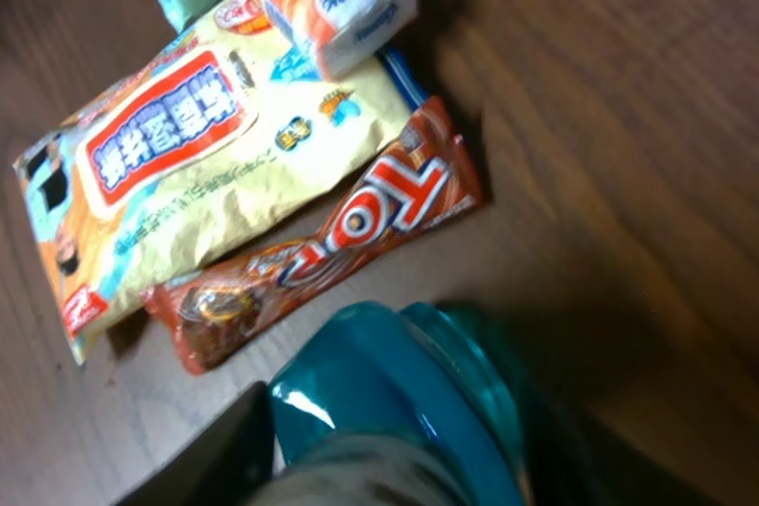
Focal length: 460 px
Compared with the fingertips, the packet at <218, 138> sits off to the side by 8.0 centimeters left.
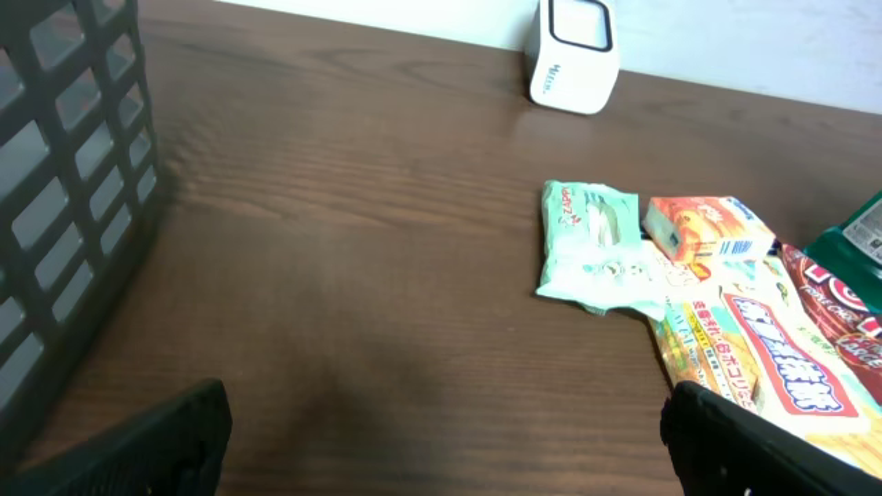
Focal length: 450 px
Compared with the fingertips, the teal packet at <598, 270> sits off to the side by 10.2 centimeters right.
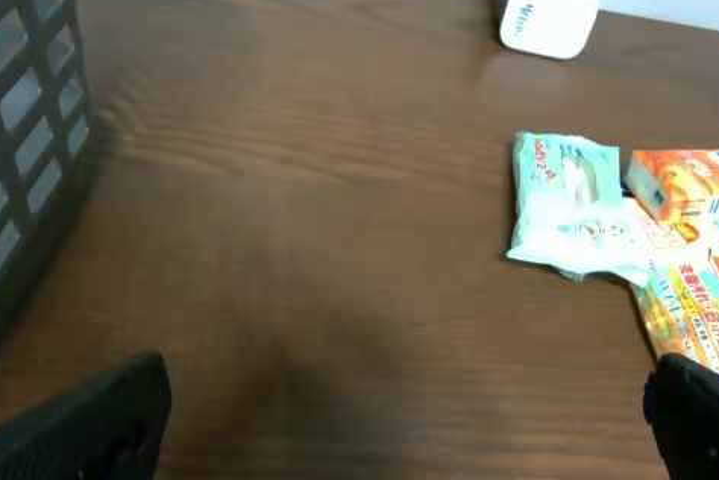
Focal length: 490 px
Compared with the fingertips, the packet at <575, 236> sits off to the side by 10.2 centimeters right.
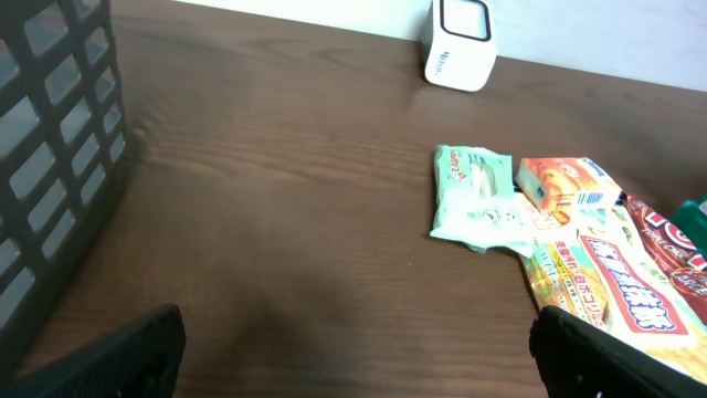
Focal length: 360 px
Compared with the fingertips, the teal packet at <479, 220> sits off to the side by 10.2 centimeters right.
